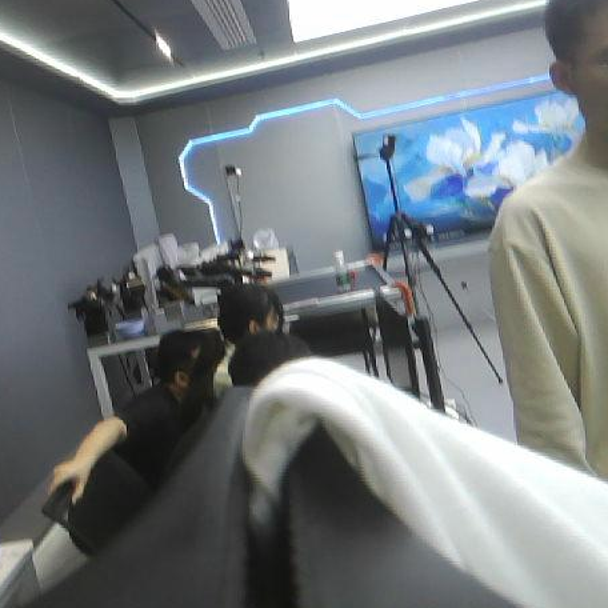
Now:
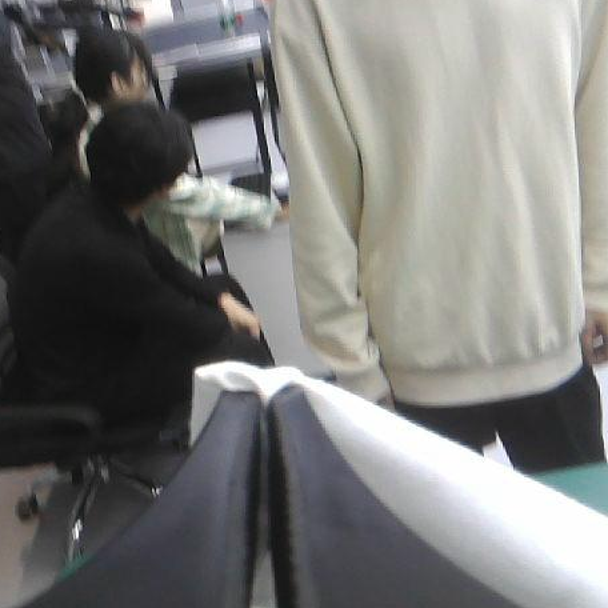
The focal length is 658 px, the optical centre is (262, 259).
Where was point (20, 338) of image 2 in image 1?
hidden
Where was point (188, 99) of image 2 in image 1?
[307, 337]
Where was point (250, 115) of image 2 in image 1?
[362, 356]
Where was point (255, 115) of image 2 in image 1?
[368, 355]
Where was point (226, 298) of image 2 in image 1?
hidden
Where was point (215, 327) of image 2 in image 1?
hidden
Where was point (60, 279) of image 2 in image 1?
hidden
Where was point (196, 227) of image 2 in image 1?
hidden
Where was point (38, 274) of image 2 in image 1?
hidden
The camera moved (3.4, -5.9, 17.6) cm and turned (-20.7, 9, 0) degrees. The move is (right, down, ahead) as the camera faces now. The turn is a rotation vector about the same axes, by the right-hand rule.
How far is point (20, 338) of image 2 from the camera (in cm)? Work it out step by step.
Match in image 1: hidden, so can't triangulate
Depth by eye ≈ 150.0 cm
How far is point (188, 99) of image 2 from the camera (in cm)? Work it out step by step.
Match in image 1: (307, 337)
Lens distortion: small
Corrected for the turn = (307, 337) rotated by (20.7, -9, 0) degrees = (202, 95)
Shift in x = 202 - 188 = 14 px
Pixels from centre = 202 - 262 = -60 px
Depth = (focal length * move right - pixels from centre * move ahead) / shift = (658 * 3.4 - (-60) * 17.6) / 14 = (2237.2 - (-1056)) / 14 = 3293.2 / 14 = 235.2 cm
